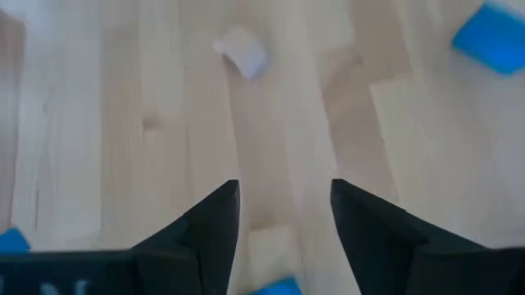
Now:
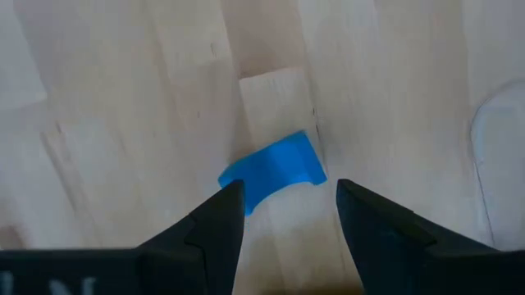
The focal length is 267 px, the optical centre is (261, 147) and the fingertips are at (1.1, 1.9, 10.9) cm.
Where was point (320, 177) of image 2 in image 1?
out of view
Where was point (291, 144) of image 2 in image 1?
[283, 287]
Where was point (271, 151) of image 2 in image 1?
[268, 291]
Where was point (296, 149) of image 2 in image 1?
[287, 291]
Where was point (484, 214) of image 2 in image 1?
out of view
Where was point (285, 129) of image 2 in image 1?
[279, 273]
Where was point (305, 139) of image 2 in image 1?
[294, 284]
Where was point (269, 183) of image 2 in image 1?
out of view
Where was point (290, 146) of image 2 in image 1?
[283, 288]
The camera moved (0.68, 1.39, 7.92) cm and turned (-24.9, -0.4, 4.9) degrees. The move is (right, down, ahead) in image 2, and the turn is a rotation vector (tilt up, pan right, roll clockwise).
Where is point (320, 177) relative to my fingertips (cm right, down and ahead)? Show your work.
Match in image 1: out of view, so can't triangulate
Depth by eye ≈ 18.0 cm
Right of the camera = (x - centre x) * depth / focal length = (320 - 261) * 18.0 / 267 = 4.0 cm
Down from the camera = (y - centre y) * depth / focal length = (177 - 147) * 18.0 / 267 = 2.0 cm
Offset = (right, down, depth) - fingertips = (4.0, 2.0, 18.0) - (1.1, 1.9, 10.9) = (2.9, 0.1, 7.1) cm
Is that point where the fingertips would close? no
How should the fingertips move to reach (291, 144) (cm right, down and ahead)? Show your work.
Match in image 1: (283, 287)
Lens distortion: small, but there's too little parallax to triangulate reliably
Depth by eye ≈ 18.0 cm
Right of the camera = (x - centre x) * depth / focal length = (291 - 261) * 18.0 / 267 = 2.0 cm
Down from the camera = (y - centre y) * depth / focal length = (144 - 147) * 18.0 / 267 = -0.2 cm
Offset = (right, down, depth) - fingertips = (2.0, -0.2, 18.0) - (1.1, 1.9, 10.9) = (0.9, -2.1, 7.1) cm
Is that point where the fingertips would close? no
